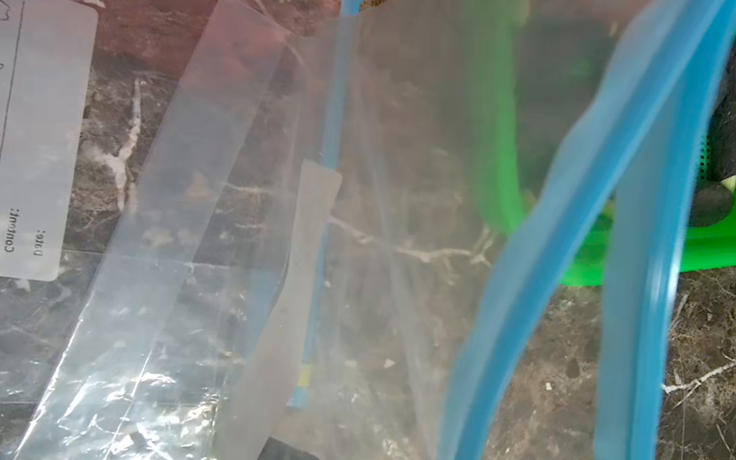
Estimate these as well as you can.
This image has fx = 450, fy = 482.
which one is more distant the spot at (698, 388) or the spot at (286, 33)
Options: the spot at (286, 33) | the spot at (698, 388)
the spot at (698, 388)
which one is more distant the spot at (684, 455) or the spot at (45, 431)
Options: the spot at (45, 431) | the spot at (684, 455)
the spot at (684, 455)
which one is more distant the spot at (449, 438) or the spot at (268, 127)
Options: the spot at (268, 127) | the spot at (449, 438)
the spot at (268, 127)
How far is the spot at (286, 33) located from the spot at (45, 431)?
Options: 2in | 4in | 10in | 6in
10in
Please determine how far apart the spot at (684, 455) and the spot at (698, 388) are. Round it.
3in
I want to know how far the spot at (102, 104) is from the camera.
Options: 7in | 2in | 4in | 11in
11in
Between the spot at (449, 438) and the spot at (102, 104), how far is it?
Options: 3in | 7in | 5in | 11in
11in
